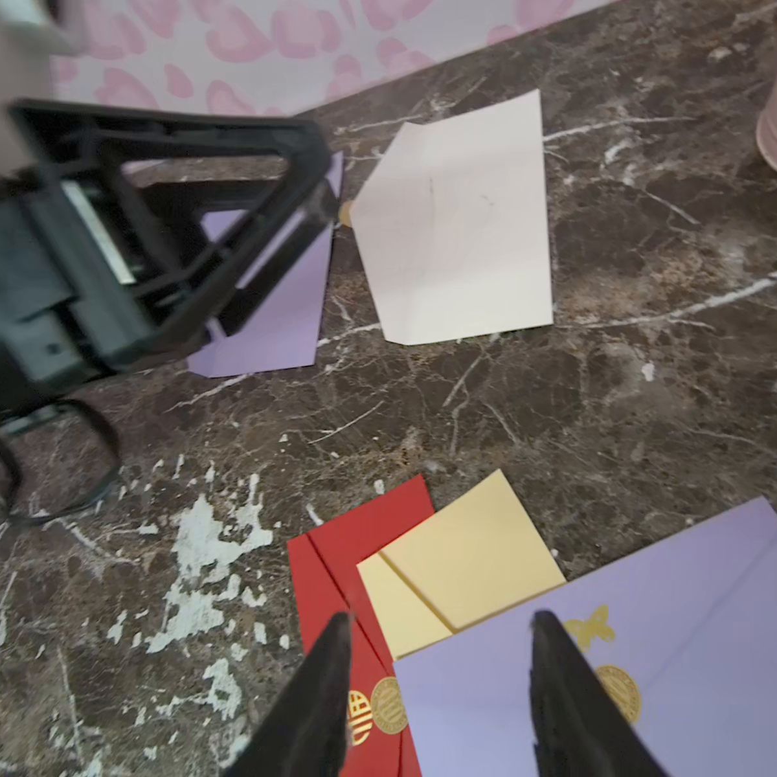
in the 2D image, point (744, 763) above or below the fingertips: Below
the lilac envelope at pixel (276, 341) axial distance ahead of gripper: 298 mm
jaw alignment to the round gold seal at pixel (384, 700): Left by 33 mm; down by 178 mm
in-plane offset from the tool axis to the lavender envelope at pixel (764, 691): Right by 152 mm; down by 121 mm
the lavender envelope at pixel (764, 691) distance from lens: 203 mm
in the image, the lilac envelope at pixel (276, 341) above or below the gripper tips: Above
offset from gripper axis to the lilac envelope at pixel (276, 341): Left by 146 mm; down by 48 mm
